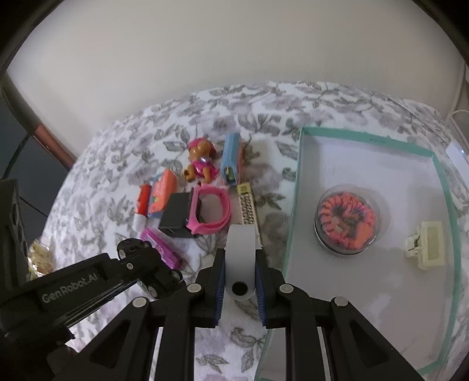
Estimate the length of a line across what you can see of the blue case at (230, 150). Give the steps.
True size ~ 6.9 cm
Endpoints: (228, 185), (232, 132)
Size in pixels = sqrt((232 - 228)**2 + (185 - 132)**2) = 53 px
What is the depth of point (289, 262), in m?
0.17
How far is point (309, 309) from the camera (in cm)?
6.1
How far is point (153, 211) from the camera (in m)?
0.22
